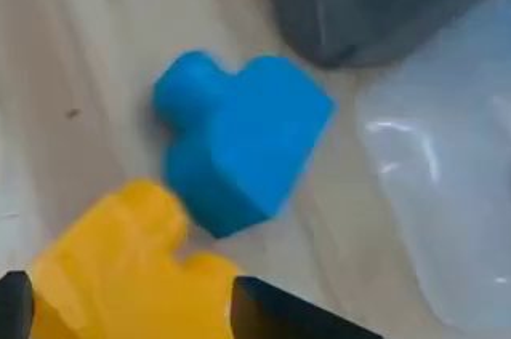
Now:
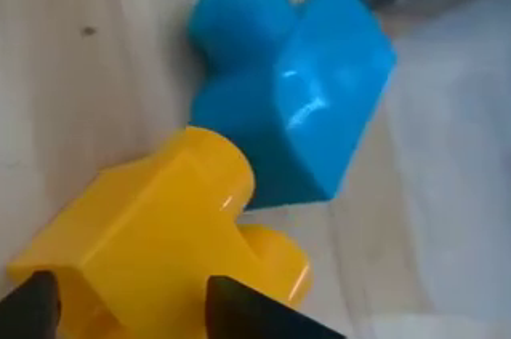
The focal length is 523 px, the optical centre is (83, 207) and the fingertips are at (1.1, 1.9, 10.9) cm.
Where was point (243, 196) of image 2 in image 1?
[179, 231]
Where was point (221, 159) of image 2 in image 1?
[155, 203]
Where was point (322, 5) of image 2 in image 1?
[253, 72]
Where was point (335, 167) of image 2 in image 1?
[275, 194]
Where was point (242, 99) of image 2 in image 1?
[194, 153]
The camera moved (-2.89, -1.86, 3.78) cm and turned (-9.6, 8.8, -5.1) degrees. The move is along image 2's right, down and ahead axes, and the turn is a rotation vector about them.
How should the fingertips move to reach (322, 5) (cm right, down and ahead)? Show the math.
Same point in image 1: (253, 72)
Lens distortion: small
With the camera's turn undone = (253, 72) rotated by (9.6, -8.8, 5.1) degrees = (190, -6)
Parallax in x = 190 - 322 = -132 px
Pixels from centre = 190 - 83 = 107 px
Depth = (focal length · move right - pixels from centre · move ahead) / parallax = (523 · (-2.89) - 107 · 3.78) / (-132) = (-1511.47 - 404.46) / (-132) = -1915.93 / (-132) = 14.5 cm
Right of the camera = (x - centre x) · depth / focal length = (322 - 83) · 14.5 / 523 = 6.6 cm
Down from the camera = (y - centre y) · depth / focal length = (5 - 207) · 14.5 / 523 = -5.6 cm
From the fingertips = (right, down, depth) - fingertips = (6.6, -5.6, 14.5) - (1.1, 1.9, 10.9) = (5.5, -7.5, 3.6) cm
Between the fingers? no
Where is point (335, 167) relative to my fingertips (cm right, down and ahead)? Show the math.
Same point in image 1: (275, 194)
Lens distortion: small
With the camera's turn undone = (275, 194) rotated by (9.6, -8.8, 5.1) degrees = (194, 121)
Parallax in x = 194 - 335 = -141 px
Pixels from centre = 194 - 83 = 111 px
Depth = (focal length · move right - pixels from centre · move ahead) / parallax = (523 · (-2.89) - 111 · 3.78) / (-141) = (-1511.47 - 419.58) / (-141) = -1931.05 / (-141) = 13.7 cm
Right of the camera = (x - centre x) · depth / focal length = (335 - 83) · 13.7 / 523 = 6.6 cm
Down from the camera = (y - centre y) · depth / focal length = (167 - 207) · 13.7 / 523 = -1.0 cm
From the fingertips = (right, down, depth) - fingertips = (6.6, -1.0, 13.7) - (1.1, 1.9, 10.9) = (5.5, -2.9, 2.8) cm
Between the fingers? no
